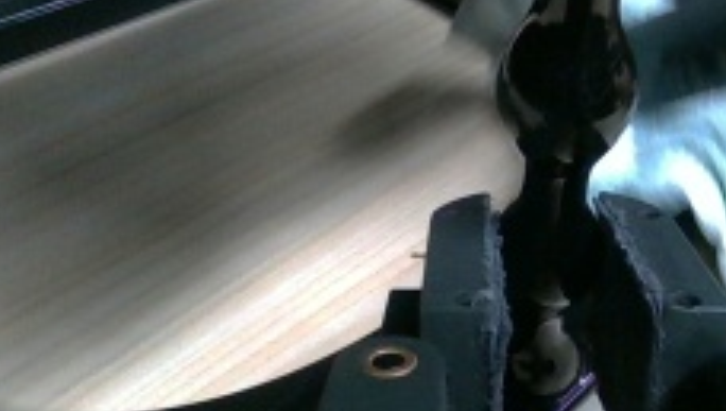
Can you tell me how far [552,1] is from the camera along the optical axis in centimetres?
7.5

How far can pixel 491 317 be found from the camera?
0.075 meters

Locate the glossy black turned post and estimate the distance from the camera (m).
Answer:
[574, 65], 0.077 m

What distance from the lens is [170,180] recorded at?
197 mm

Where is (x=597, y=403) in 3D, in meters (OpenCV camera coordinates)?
(0.037, 0.031, 0.105)

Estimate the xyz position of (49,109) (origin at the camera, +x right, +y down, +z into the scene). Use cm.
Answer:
(-9.2, -2.8, 22.5)

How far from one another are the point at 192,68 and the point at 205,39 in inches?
0.68

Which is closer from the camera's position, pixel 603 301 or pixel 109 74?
pixel 603 301

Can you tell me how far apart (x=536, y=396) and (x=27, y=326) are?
4.68 inches

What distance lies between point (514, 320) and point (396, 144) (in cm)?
10.8

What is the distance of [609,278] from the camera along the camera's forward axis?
86mm

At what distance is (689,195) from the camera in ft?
0.481

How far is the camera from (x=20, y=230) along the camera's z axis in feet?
0.619

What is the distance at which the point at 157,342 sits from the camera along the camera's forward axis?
15.9 cm

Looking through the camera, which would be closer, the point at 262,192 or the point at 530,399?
the point at 530,399

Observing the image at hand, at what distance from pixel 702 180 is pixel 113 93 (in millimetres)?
175

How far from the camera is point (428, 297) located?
0.078m

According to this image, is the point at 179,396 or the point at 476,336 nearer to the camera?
the point at 476,336
